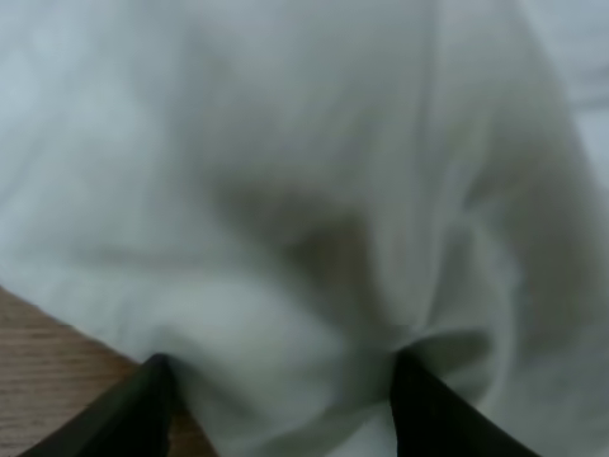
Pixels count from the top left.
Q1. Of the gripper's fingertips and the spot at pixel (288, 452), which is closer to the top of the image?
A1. The gripper's fingertips

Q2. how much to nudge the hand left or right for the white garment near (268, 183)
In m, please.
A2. Left by 0.003 m

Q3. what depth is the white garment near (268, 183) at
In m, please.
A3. ~0.100 m

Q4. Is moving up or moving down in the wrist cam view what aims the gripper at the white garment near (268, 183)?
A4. Up

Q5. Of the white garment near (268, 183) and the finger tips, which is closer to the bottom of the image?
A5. The finger tips

